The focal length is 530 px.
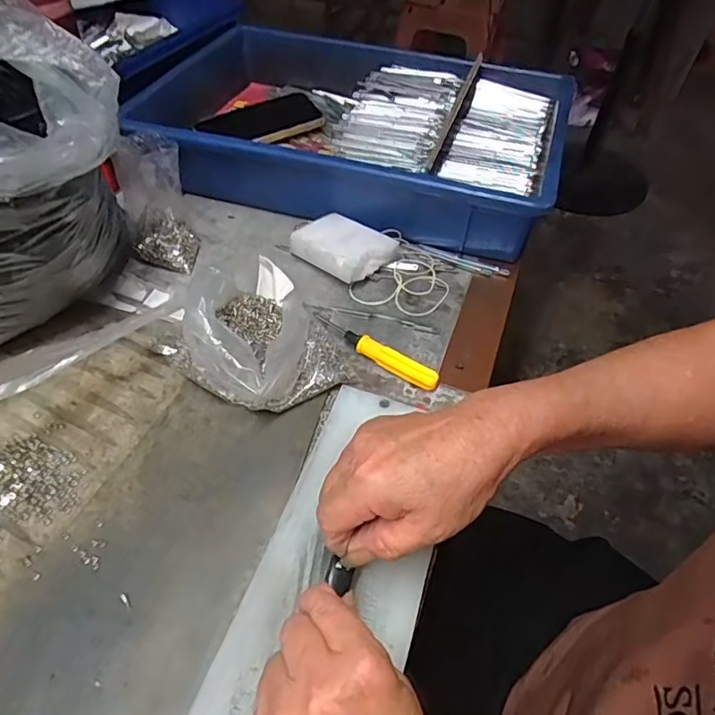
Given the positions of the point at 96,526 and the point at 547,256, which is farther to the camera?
the point at 547,256

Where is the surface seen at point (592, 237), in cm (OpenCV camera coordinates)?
(68.2, -35.0, 154.1)

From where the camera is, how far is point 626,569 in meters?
0.42

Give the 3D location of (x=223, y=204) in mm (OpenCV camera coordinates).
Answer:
(-138, -159, 547)

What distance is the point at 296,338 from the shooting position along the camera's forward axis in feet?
1.33

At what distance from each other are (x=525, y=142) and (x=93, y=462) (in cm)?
49.5

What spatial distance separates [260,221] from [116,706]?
1.360ft

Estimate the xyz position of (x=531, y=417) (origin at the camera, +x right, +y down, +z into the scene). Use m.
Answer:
(0.089, 0.031, 0.270)

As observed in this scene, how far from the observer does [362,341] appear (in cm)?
41.9

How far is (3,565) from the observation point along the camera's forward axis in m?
0.31

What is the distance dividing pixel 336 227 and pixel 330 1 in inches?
68.58

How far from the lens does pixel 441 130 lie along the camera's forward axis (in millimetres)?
564

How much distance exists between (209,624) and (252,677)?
40mm

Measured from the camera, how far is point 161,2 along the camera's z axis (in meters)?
0.73

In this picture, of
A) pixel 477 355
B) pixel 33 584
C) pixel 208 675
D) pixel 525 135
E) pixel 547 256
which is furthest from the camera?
pixel 547 256

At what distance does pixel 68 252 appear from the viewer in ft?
1.18

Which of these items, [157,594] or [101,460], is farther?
[101,460]

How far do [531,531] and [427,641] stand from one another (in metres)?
0.12

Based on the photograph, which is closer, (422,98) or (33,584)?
(33,584)

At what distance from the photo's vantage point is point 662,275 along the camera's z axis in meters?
1.47

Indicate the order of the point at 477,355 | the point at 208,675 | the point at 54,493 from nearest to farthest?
the point at 208,675 → the point at 54,493 → the point at 477,355

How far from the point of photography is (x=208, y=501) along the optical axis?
339 millimetres

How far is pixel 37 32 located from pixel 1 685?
387 mm
